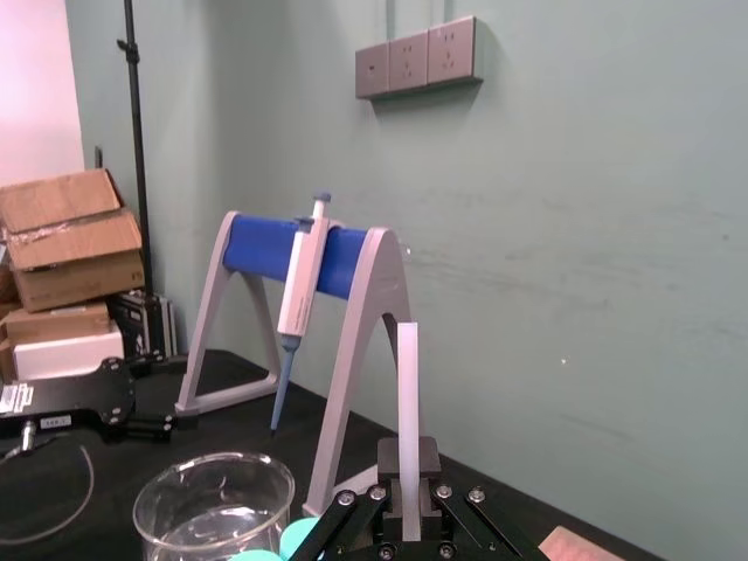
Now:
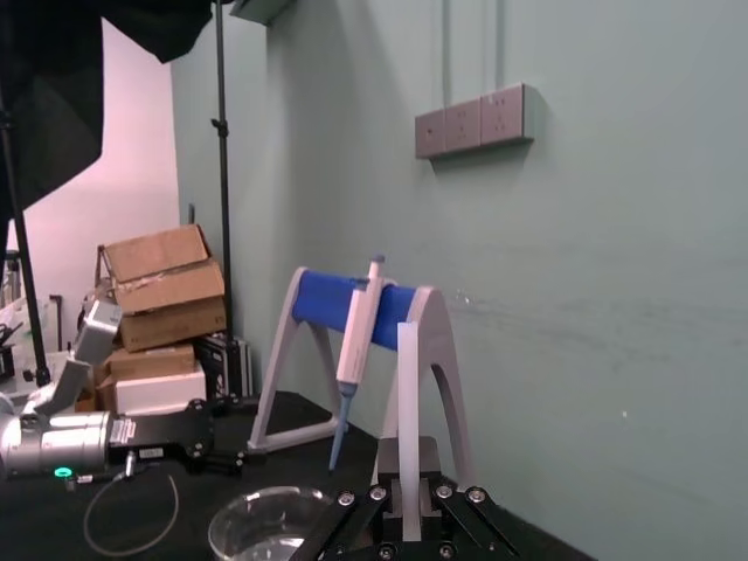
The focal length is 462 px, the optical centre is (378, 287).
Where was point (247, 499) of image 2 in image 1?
[179, 469]
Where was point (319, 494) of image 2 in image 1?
[267, 459]
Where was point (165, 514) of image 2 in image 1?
[78, 490]
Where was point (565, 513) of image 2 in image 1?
[502, 458]
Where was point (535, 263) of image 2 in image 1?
[481, 212]
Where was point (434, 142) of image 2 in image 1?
[376, 80]
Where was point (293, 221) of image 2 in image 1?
[219, 166]
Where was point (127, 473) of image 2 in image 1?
[25, 448]
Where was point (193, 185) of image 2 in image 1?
[99, 124]
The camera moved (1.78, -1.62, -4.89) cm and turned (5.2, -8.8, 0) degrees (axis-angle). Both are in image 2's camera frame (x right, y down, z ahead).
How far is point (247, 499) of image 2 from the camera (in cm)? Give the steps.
Match in image 1: (179, 469)
Lens distortion: small
With the camera's turn undone = (179, 469) rotated by (-5.2, 8.8, 0) degrees = (252, 508)
Shift in y = 508 - 499 = 9 px, too small to triangulate
Depth ≈ 36.8 cm
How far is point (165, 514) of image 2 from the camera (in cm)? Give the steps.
Match in image 1: (78, 490)
Lens distortion: small
With the camera's turn undone = (78, 490) rotated by (-5.2, 8.8, 0) degrees = (160, 523)
Shift in y = 523 - 514 = 9 px, too small to triangulate
Depth ≈ 53.2 cm
